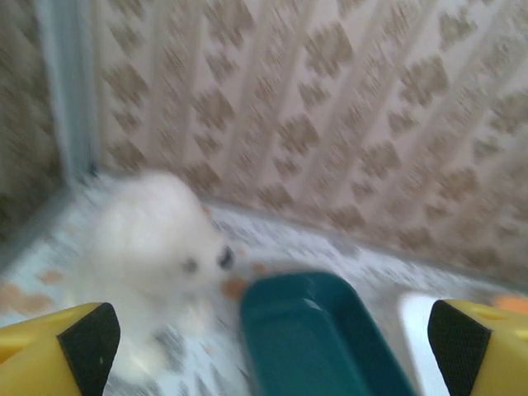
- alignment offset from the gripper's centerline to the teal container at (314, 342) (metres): right: 0.06; down: 0.28
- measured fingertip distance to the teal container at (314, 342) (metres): 0.37
